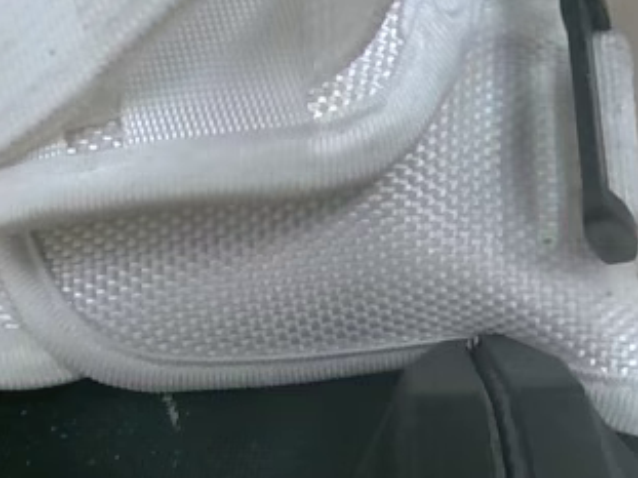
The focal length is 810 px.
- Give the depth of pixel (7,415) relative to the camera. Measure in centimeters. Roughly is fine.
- 10 centimeters.
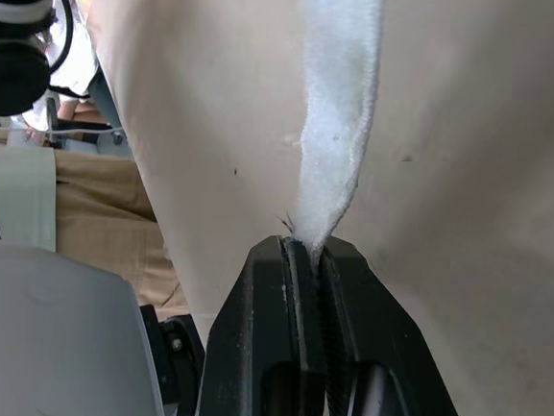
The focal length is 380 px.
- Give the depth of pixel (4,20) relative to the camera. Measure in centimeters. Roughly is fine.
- 23 centimeters.
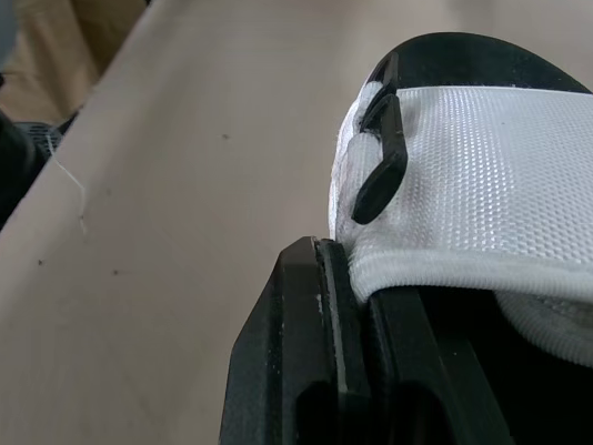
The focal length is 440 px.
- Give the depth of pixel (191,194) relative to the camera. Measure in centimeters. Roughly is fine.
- 15 centimeters.
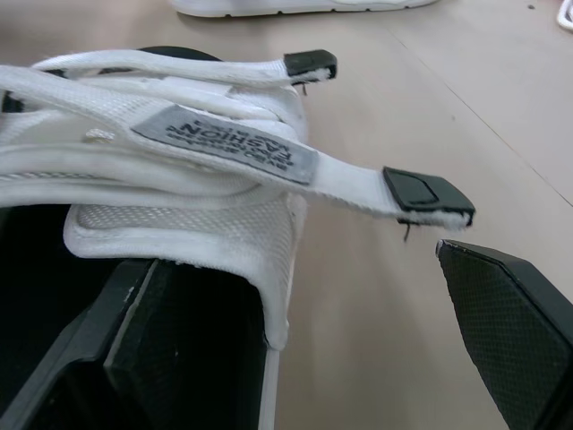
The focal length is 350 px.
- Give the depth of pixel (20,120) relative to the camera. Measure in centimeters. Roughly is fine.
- 8 centimeters.
